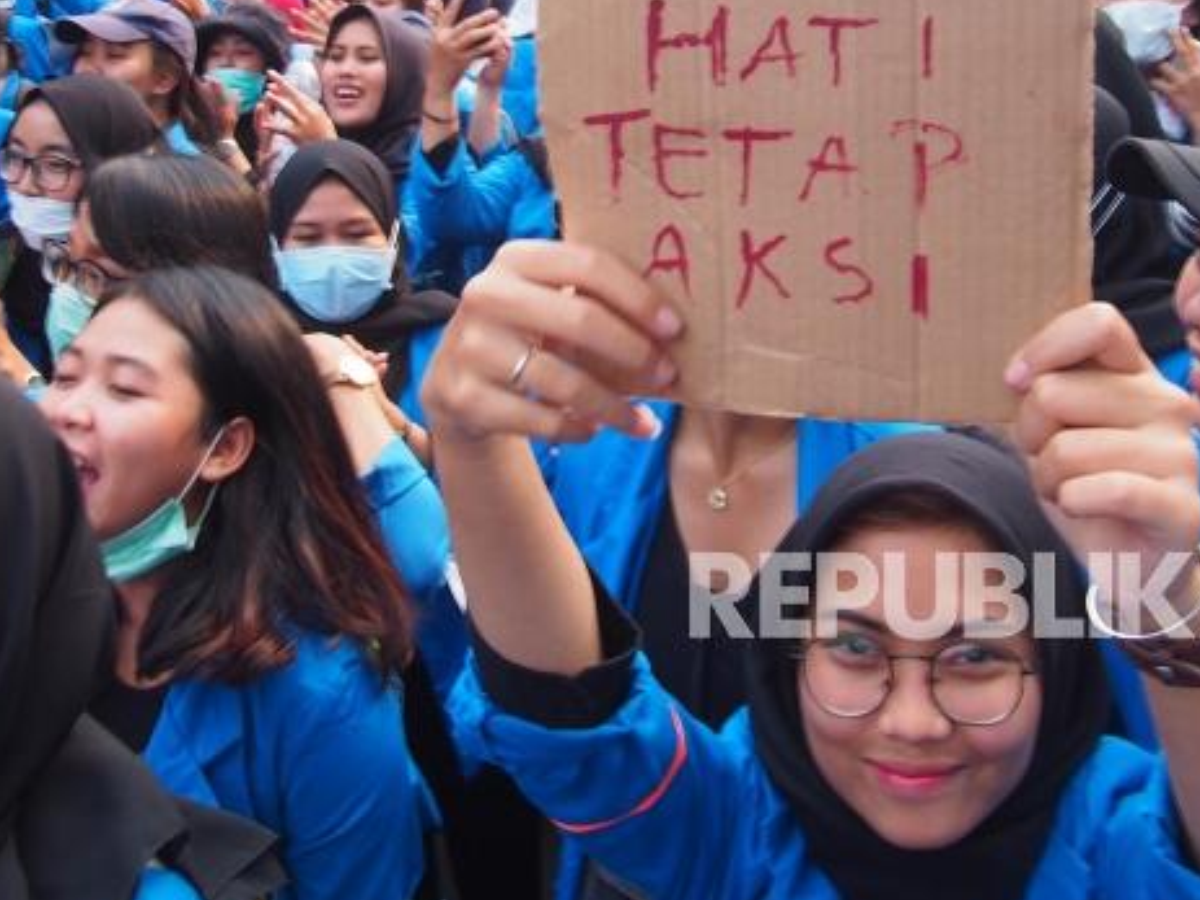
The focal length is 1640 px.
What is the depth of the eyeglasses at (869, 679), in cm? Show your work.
Edges: (798, 660), (1034, 676)
Real size ≈ 23.1 cm
Apparent size = √((1034 − 798)² + (676 − 660)²) = 237 px
Distance from the camera = focal length × real size ÷ apparent size = 1640 × 23.1 ÷ 237 = 159.8 cm
